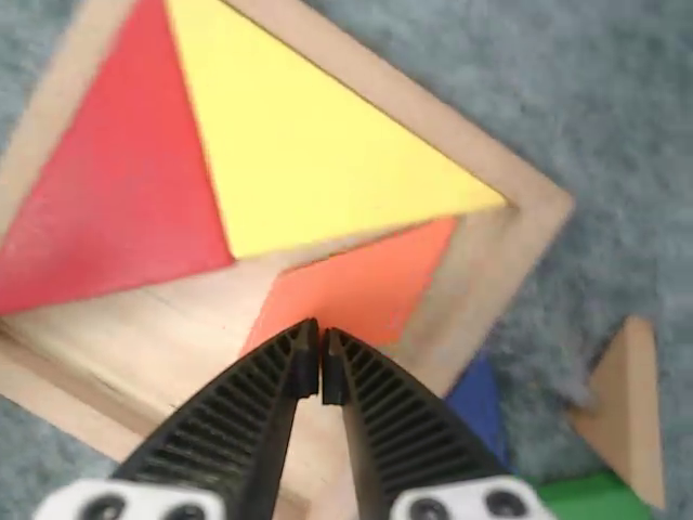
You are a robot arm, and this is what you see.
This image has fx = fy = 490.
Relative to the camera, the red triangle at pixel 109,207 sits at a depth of 4.8 in.
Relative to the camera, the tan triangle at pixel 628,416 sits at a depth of 4.7 in.
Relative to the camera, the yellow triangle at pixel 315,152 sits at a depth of 4.8 in.
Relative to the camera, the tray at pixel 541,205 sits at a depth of 4.8 in.
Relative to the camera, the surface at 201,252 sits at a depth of 4.9 in.
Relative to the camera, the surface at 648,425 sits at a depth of 4.6 in.
